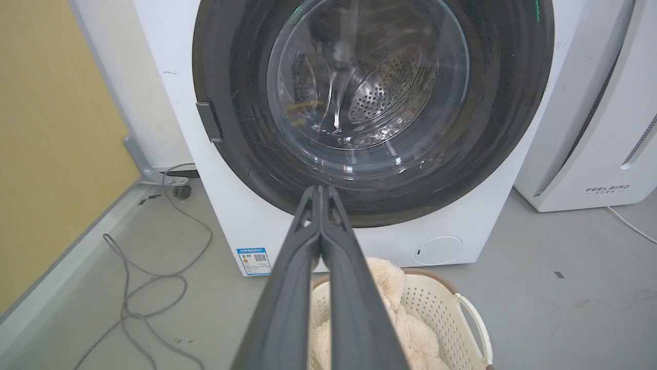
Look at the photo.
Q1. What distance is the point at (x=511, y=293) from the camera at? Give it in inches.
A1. 23 in.

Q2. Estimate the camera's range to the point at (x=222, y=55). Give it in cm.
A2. 33 cm.

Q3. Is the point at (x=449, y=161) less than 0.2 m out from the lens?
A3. No.

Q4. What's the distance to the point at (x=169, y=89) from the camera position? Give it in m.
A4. 0.37 m.

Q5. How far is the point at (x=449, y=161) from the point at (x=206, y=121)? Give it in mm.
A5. 390 mm.

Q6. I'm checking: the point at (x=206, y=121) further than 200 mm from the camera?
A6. Yes.

